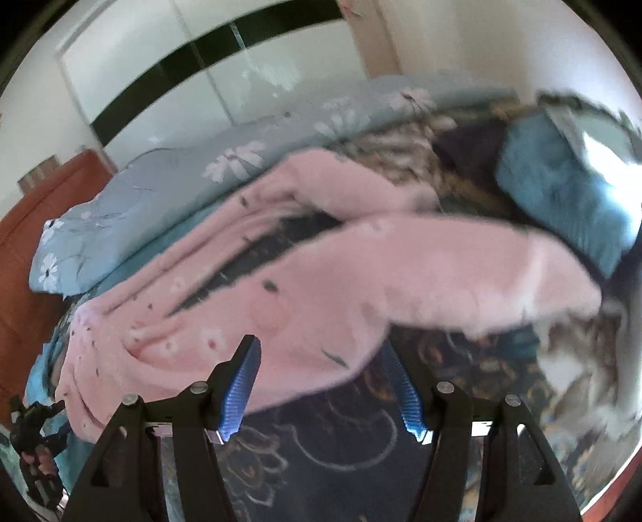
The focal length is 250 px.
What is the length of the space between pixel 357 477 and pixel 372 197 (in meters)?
0.244

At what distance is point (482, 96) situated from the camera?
16.77 inches

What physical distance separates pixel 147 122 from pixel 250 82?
32.72 inches

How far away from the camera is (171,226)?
0.554 m

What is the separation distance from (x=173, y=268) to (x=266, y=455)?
330 millimetres

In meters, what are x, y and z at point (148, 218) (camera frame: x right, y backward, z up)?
(-0.485, -0.566, 0.164)

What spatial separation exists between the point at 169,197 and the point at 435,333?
0.714 metres

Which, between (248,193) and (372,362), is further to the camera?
(248,193)

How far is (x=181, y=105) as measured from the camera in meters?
1.227

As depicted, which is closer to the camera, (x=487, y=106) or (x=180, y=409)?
(x=180, y=409)

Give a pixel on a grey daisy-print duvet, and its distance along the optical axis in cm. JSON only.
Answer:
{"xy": [192, 180], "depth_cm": 57.6}

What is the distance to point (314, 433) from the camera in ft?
0.500

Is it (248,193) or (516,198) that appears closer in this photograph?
(516,198)

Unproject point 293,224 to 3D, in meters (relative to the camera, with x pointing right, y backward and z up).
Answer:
(-0.035, -0.340, 0.073)

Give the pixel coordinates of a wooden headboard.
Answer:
(36, 240)

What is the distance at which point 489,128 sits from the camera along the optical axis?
0.713 feet

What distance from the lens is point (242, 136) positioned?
30.31 inches

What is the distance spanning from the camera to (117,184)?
913 mm

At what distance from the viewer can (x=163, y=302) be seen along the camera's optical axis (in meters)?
0.328
